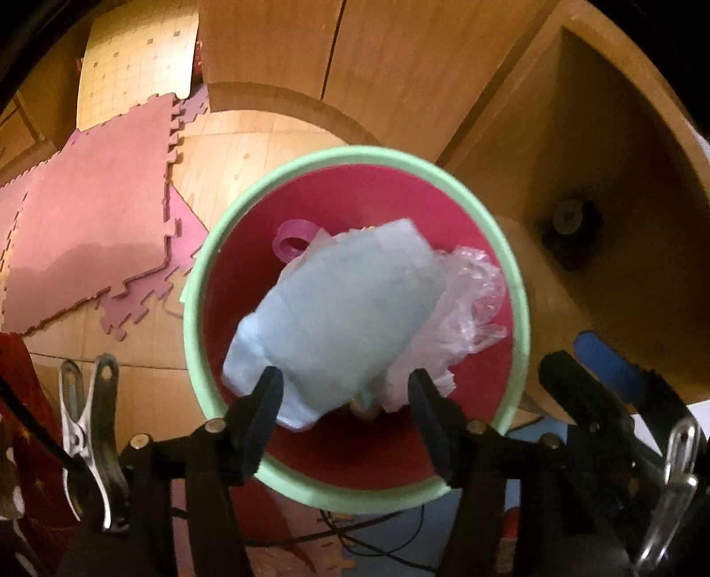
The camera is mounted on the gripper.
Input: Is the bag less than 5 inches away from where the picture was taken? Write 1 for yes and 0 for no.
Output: 0
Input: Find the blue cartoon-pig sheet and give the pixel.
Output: not in the image
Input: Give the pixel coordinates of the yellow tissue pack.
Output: not in this picture
